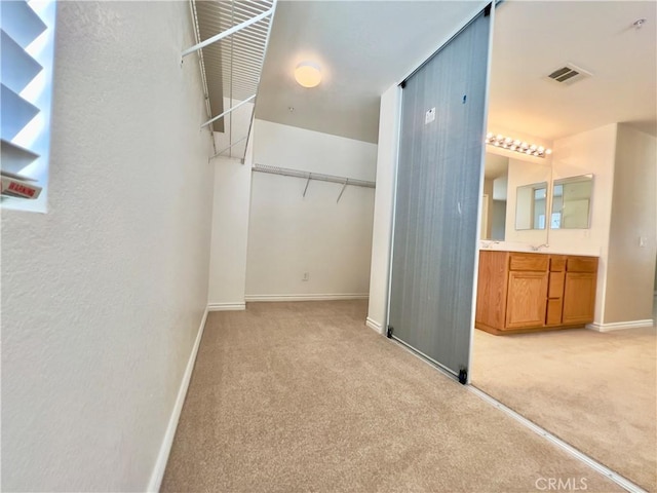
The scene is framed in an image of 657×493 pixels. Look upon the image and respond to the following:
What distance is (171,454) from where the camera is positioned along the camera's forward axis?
3.31 feet

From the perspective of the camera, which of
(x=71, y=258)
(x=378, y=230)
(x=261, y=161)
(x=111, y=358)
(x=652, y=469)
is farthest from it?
(x=261, y=161)

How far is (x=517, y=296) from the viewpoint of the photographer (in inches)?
104

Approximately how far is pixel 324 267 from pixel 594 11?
10.9 feet

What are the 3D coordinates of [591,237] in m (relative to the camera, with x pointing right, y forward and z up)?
(3.22, 3.16, 0.11)

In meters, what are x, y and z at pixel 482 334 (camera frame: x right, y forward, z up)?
(1.62, 2.70, -0.92)

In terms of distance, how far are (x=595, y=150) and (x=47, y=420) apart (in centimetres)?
477

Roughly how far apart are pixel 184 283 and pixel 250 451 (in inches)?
31.6

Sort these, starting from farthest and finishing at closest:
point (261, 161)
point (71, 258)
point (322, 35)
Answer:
1. point (261, 161)
2. point (322, 35)
3. point (71, 258)

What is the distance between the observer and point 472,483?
0.96 metres

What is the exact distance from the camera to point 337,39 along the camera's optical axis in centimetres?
195

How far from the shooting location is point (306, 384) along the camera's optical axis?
1543 mm

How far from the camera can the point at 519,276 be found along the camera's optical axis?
2635mm

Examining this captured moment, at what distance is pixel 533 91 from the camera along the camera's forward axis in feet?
8.04

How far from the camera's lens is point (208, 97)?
1711mm

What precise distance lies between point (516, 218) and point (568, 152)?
1054 millimetres

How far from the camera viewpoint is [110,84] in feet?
1.57

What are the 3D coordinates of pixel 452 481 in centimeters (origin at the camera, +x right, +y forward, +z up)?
(46, 96, -87)

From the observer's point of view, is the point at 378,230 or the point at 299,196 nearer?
the point at 378,230

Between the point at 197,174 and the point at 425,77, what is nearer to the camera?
the point at 197,174

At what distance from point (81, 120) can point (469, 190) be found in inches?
72.4

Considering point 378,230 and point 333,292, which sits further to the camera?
point 333,292

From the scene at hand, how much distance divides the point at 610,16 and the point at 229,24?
7.68ft
